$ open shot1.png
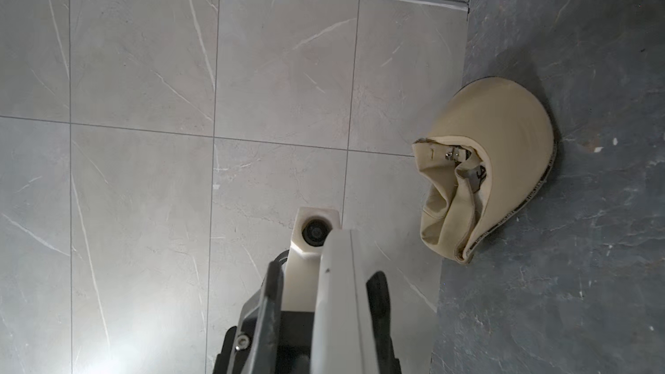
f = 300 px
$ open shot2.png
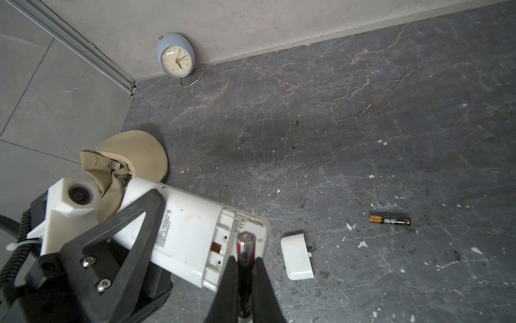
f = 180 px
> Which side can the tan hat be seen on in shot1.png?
right
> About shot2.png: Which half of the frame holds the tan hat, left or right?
left
